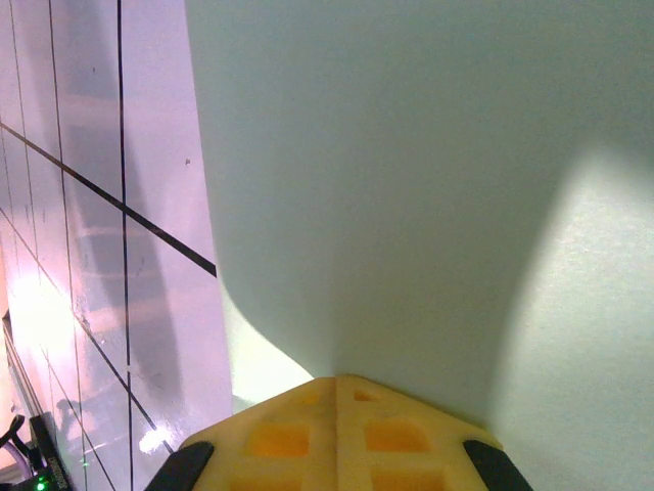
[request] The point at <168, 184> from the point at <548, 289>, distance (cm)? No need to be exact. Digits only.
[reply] 13
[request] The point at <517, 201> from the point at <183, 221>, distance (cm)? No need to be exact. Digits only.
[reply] 11
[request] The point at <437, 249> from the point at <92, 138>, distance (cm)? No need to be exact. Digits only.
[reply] 19
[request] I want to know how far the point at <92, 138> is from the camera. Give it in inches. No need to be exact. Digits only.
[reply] 8
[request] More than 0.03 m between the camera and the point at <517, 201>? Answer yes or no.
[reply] Yes
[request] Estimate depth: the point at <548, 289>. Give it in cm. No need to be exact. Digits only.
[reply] 6
